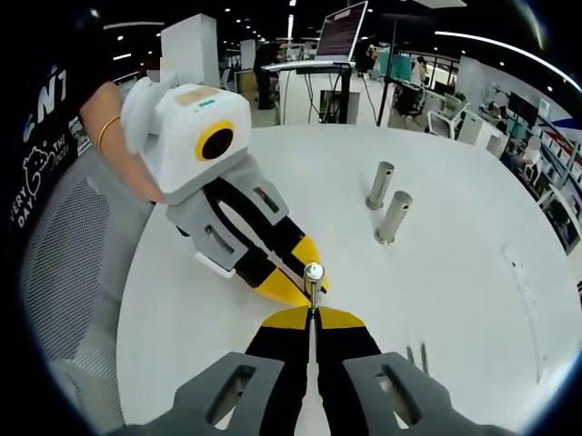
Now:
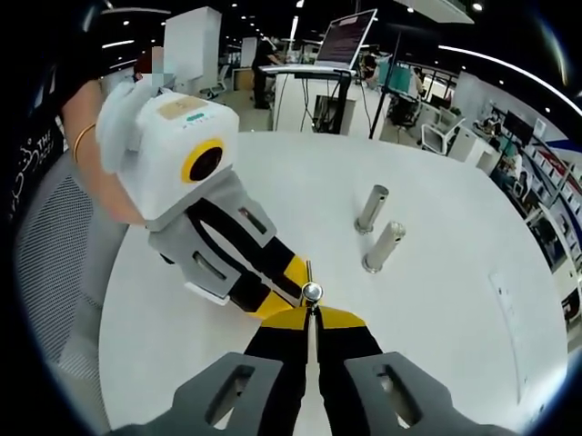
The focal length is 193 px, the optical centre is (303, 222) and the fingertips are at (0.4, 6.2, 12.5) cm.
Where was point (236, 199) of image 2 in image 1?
[252, 179]
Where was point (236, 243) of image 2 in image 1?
[249, 220]
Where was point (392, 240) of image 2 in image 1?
[400, 209]
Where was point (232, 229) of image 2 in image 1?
[246, 207]
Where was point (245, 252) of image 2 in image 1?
[257, 229]
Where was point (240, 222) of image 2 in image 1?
[254, 201]
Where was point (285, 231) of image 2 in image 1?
[298, 211]
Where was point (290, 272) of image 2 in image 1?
[297, 251]
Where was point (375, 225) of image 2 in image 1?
[384, 201]
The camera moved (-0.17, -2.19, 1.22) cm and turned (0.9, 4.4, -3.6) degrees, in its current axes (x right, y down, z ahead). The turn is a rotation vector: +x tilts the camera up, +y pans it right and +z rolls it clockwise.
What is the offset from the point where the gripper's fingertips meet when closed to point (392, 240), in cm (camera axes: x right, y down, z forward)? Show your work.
Same point in image 1: (400, 209)
Lens distortion: too large to triangulate
Estimated depth ≈ 16.5 cm
Right of the camera ≈ 8.2 cm
Down from the camera ≈ 1.7 cm
Offset = (right, down, depth) - fingertips = (8.2, 1.7, 16.5) - (0.4, 6.2, 12.5) = (7.8, -4.5, 4.0) cm
Between the fingers? no
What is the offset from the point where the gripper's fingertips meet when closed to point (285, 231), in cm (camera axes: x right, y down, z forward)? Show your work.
Same point in image 1: (298, 211)
Lens distortion: small
With the camera's turn undone = (298, 211) rotated by (-0.9, -4.4, 3.6) degrees = (284, 213)
Disparity in y = 213 - 231 = -18 px
Pixels from centre = 213 - 222 = -9 px
Depth = (focal length * move down - pixels from centre * move ahead) / disparity = (193 * (-2.19) - (-9) * 1.22) / (-18) = (-422.67 - (-10.98)) / (-18) = -411.69 / (-18) = 22.9 cm
Right of the camera = (x - centre x) * depth / focal length = (285 - 303) * 22.9 / 193 = -2.1 cm
Down from the camera = (y - centre y) * depth / focal length = (231 - 222) * 22.9 / 193 = 1.1 cm
Offset = (right, down, depth) - fingertips = (-2.1, 1.1, 22.9) - (0.4, 6.2, 12.5) = (-2.5, -5.1, 10.4) cm
Between the fingers? no
